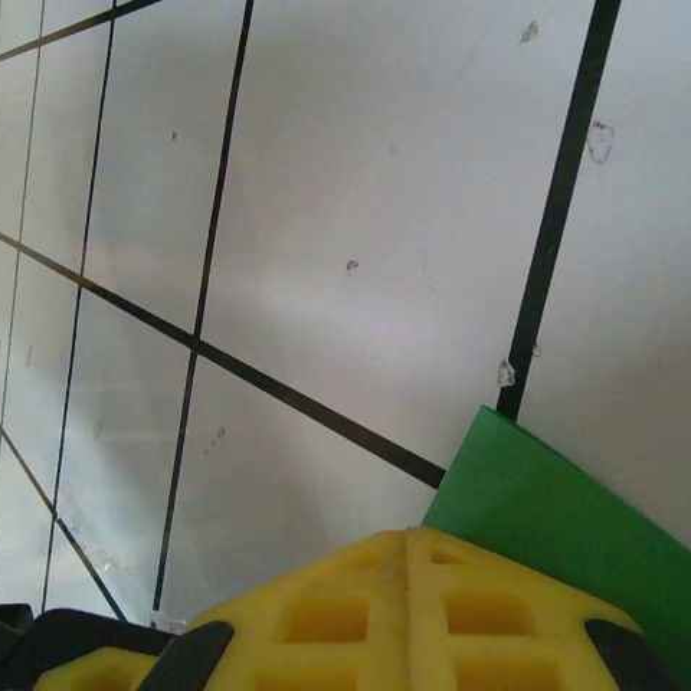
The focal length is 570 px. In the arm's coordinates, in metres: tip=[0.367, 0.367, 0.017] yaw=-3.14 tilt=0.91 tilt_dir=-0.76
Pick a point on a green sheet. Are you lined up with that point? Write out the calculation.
Green sheet: at (513, 497)
Going straight down, the gripper lands at: (429, 554)
Error right in the picture ≈ 0.019 m
Error up in the picture ≈ 0.011 m
Picture right, in the arm's axes = (cos(yaw), sin(yaw)) = (cos(-3.14), sin(-3.14)) = (-1.000, -0.002)
Picture up, in the arm's axes = (-sin(yaw), cos(yaw)) = (0.002, -1.000)
Move = error right * picture right + error up * picture up = 0.019 * (-1.000, -0.002) + 0.011 * (0.002, -1.000) = (-0.019, -0.011) m
New position = tip + move = (0.367, 0.367) + (-0.019, -0.011) = (0.348, 0.356) m
Distance to move = sqrt((-0.019)^2 + (-0.011)^2) = 0.022 m
Lined up (within 0.02 m)? 0.022 >= 0.02, so no
